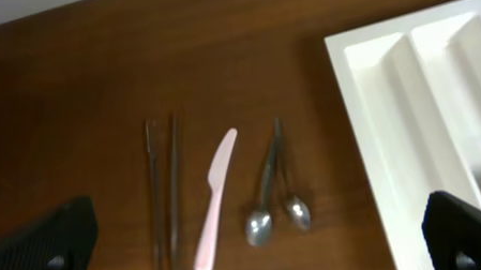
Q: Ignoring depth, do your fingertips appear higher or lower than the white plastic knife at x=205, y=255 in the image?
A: higher
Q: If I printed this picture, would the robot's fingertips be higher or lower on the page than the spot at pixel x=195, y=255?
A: higher
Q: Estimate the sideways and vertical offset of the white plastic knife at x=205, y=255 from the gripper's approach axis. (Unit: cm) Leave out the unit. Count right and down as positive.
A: -6.7, 28.3
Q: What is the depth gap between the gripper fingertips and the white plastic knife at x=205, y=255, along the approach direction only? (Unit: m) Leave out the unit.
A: 0.208
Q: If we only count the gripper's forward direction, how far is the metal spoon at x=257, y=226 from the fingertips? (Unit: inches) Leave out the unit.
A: 8.7
